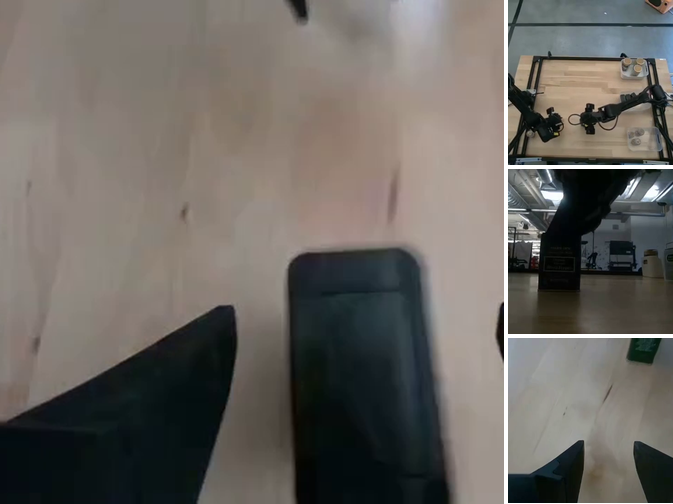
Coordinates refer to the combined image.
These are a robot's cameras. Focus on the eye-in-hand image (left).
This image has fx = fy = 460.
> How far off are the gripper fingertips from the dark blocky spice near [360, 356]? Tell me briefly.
2.0 cm.
